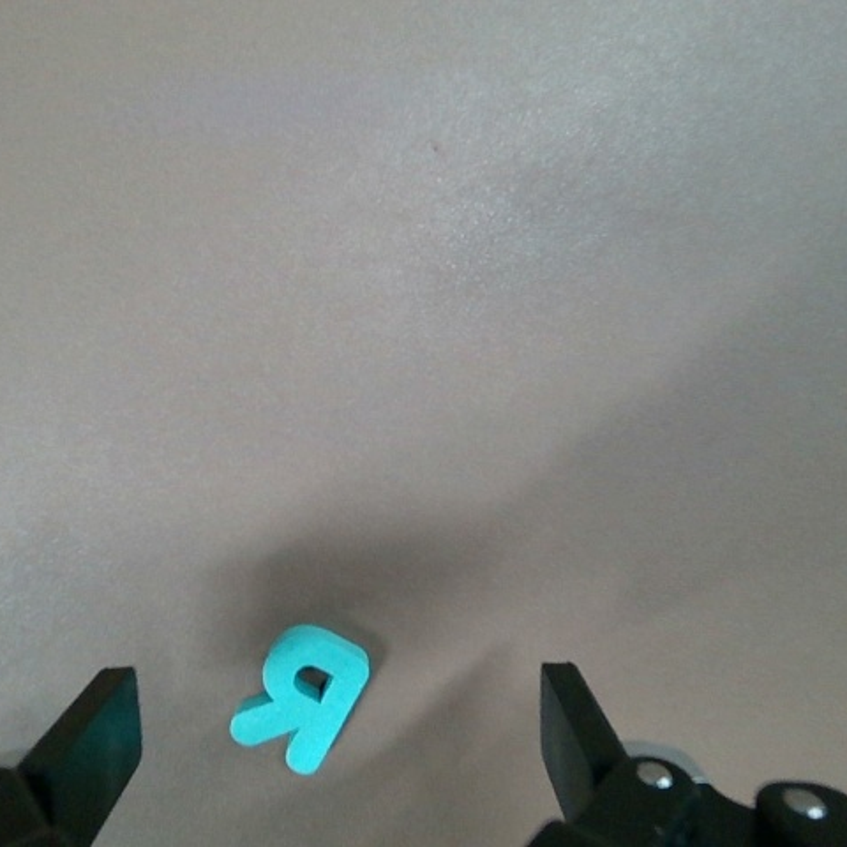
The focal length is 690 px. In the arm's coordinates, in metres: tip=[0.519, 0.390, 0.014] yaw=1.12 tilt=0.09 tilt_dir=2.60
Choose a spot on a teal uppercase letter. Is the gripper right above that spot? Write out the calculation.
Teal uppercase letter: at (299, 710)
Going straight down, the gripper lands at: (343, 658)
Offset right in the image ≈ -0.012 m
Offset up in the image ≈ -0.014 m
Image right, in the arm's axes = (cos(yaw), sin(yaw)) = (cos(1.12), sin(1.12)) = (0.436, 0.900)
Image up, in the arm's axes = (-sin(yaw), cos(yaw)) = (-0.900, 0.436)
Move = offset right · image right + offset up · image up = -0.012 · (0.436, 0.900) + (-0.014) · (-0.900, 0.436) = (0.007, -0.017) m
Goal = tip + move = (0.519, 0.390) + (0.007, -0.017) = (0.526, 0.373) m
Distance to move = √(0.007² + (-0.017)²) = 0.018 m
Lined up (within 0.02 m)? 0.018 < 0.02, so yes
